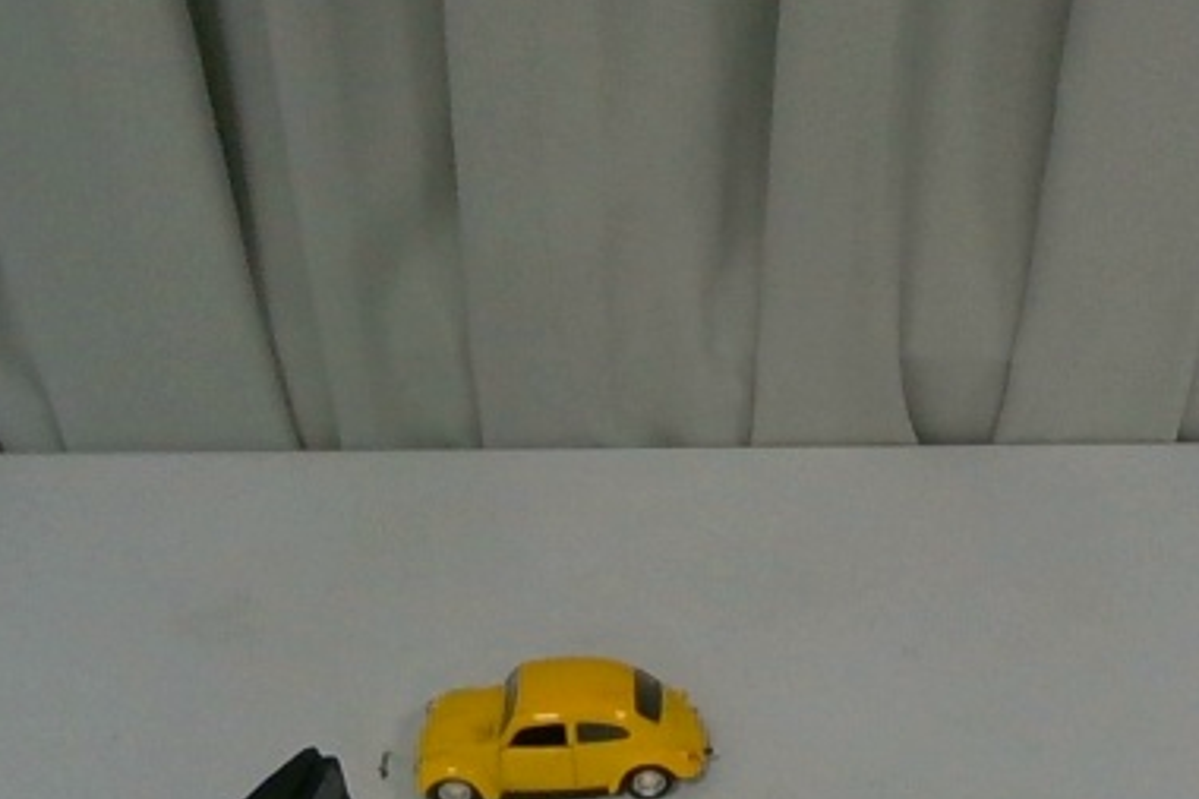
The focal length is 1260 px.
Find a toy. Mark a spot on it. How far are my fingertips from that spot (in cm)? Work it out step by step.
Where the fingertips would meet: at (797, 758), depth ≈ 10.0 cm
Toy: at (575, 727), depth ≈ 40.2 cm
Forward = object depth - fingertip depth = 40.2 - 10.0 = 30.2 cm
Right of the fingertips ≈ -4.7 cm
Down from the fingertips ≈ 5.8 cm
Distance = √(forward² + right² + down²) = √(30.2² + (-4.7)² + 5.8²) = 31.1 cm
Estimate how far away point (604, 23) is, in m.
0.508
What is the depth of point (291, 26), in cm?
49.8
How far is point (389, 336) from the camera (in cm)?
59.6
